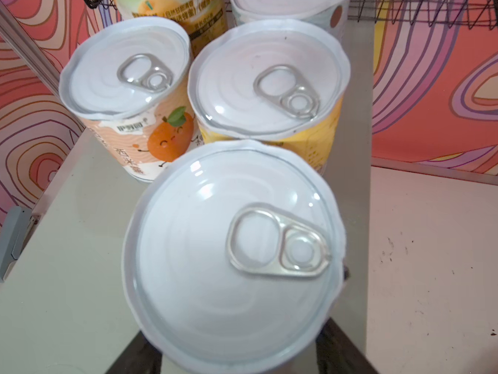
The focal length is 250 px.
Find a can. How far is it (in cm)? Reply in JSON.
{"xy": [124, 74], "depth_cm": 13.6}
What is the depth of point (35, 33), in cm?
57.2
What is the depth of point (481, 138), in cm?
45.9
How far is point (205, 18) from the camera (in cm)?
16.7
